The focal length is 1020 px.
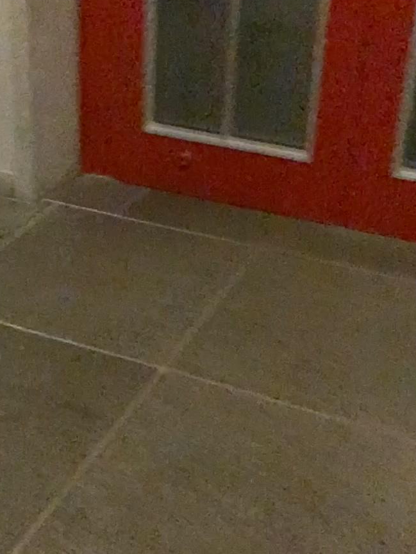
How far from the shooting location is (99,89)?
3200mm

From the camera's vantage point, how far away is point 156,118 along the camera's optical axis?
10.5ft

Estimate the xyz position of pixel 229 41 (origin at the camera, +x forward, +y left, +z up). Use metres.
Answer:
(3.00, -0.06, 0.69)

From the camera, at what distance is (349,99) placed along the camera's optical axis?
2.92m

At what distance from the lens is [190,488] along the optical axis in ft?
6.73

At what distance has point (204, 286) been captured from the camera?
2.75 metres

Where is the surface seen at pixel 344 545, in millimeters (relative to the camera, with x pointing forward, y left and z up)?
(1932, -252, -500)

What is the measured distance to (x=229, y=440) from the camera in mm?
2189

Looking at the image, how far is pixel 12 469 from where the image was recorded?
2062 millimetres

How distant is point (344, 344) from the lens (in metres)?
2.53

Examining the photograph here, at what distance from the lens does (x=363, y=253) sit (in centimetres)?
296
